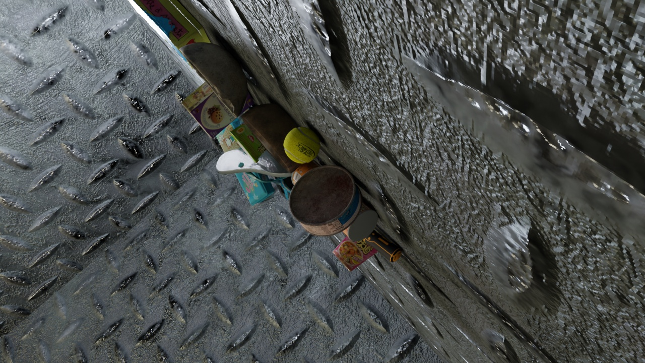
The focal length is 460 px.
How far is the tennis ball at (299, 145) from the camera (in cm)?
83.8
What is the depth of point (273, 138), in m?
0.95
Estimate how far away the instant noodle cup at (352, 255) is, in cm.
119.9
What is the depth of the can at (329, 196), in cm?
85.4
